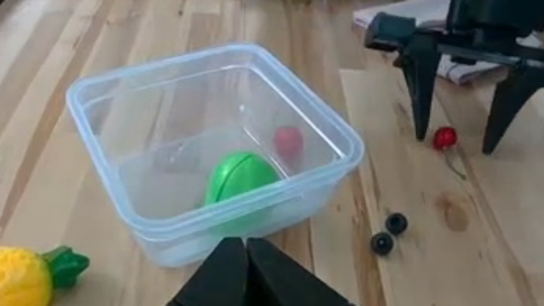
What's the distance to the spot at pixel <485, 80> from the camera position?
About 0.550m
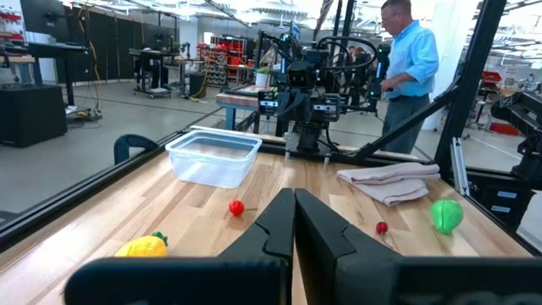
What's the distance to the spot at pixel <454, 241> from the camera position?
About 0.445m
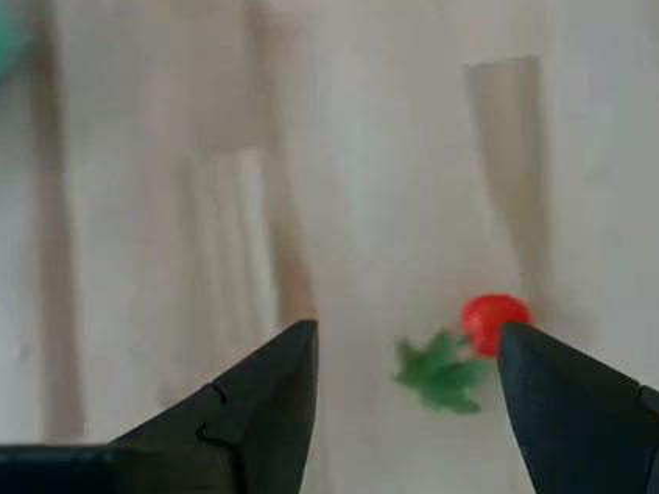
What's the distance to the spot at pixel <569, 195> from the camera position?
About 0.202m
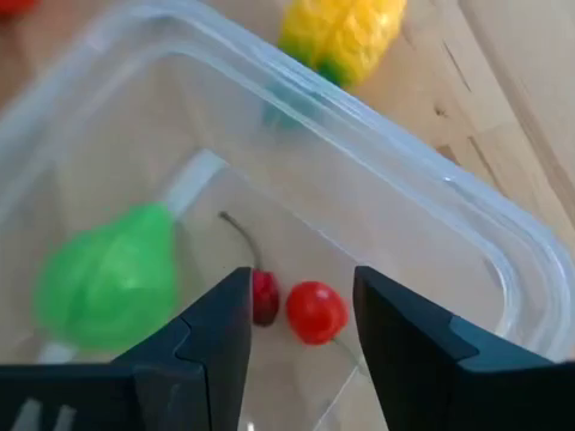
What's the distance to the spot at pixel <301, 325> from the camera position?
About 0.160m
